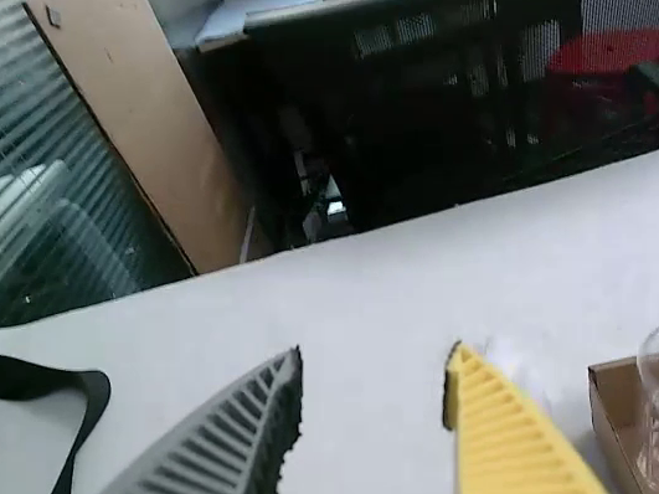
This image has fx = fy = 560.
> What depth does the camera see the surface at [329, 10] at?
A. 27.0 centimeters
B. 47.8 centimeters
B
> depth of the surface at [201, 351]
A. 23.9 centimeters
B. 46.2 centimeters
B
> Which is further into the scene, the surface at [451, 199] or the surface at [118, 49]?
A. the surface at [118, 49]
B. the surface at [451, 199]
A
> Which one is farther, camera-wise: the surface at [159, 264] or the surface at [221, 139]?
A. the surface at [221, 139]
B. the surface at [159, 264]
A
